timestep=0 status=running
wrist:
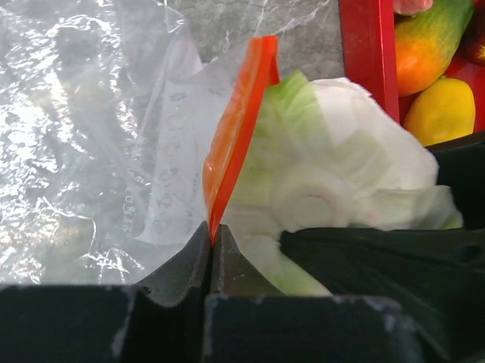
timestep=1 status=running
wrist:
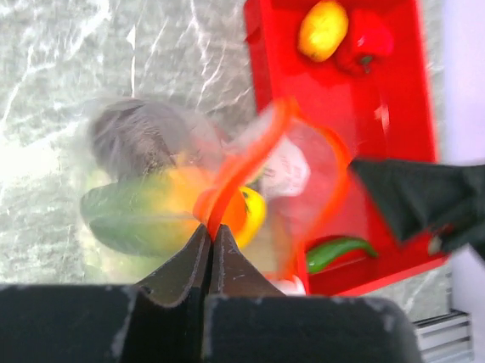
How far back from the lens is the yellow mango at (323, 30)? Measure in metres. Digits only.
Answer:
0.466
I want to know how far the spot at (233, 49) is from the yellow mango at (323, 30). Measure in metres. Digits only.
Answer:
0.125
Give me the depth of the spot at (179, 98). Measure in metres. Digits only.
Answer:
0.425
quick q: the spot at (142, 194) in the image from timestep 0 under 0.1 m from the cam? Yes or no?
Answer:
No
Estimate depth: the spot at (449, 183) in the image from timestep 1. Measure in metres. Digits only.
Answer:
0.231
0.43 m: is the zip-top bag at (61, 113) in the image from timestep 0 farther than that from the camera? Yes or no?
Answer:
No
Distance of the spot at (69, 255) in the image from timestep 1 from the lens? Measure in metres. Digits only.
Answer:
0.355
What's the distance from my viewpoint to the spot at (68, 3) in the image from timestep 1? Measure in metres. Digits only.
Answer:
0.372
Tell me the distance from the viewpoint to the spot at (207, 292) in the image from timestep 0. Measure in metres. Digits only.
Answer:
0.082
